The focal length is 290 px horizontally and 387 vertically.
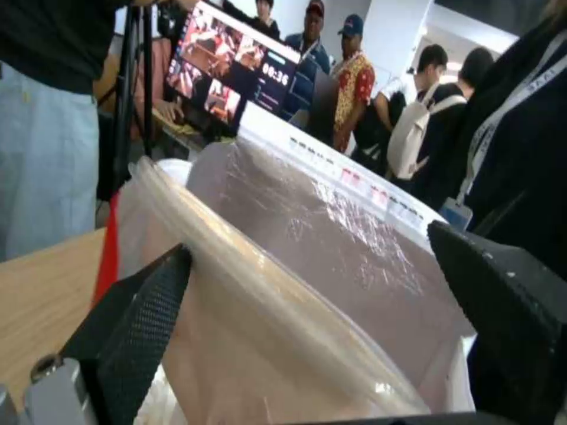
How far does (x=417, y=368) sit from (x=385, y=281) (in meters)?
0.073

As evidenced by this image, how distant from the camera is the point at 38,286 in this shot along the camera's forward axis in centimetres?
43.3

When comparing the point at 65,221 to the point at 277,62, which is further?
the point at 277,62

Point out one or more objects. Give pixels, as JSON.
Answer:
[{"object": "bowl", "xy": [236, 355]}]

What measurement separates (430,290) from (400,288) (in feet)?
0.098

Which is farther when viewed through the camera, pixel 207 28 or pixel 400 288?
pixel 207 28

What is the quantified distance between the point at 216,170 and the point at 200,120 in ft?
3.529

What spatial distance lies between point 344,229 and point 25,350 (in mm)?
414

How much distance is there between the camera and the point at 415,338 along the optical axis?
1.007ft

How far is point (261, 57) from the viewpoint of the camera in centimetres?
115.2

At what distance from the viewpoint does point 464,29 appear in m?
4.391

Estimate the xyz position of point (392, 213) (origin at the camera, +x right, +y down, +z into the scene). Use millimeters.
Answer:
(119, -6, 314)

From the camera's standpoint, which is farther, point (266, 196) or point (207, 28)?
point (207, 28)

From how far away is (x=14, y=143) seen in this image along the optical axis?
0.646m

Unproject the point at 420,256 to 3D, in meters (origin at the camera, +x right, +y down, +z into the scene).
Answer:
(0.146, 0.028, 0.305)

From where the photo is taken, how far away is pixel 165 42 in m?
1.325

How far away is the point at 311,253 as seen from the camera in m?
0.332

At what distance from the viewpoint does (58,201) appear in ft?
2.369
